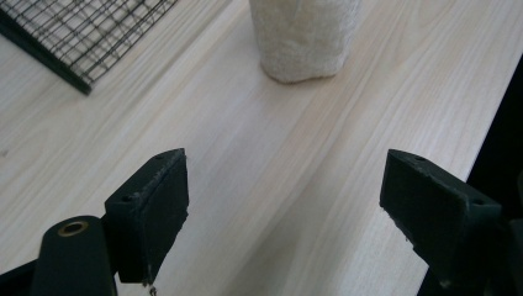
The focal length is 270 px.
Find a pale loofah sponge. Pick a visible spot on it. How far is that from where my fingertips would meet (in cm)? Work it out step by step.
Where the fingertips would meet: at (284, 165), depth ≈ 11.4 cm
Pale loofah sponge: at (304, 27), depth ≈ 13.9 cm
Forward = object depth − fingertip depth = 13.9 − 11.4 = 2.5 cm
Right of the fingertips ≈ 1.2 cm
Down from the fingertips ≈ -7.0 cm
Distance = √(forward² + right² + down²) = √(2.5² + 1.2² + (-7.0)²) = 7.5 cm
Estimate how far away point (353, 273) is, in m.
0.147
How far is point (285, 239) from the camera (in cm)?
15.5
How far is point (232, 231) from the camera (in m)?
0.158
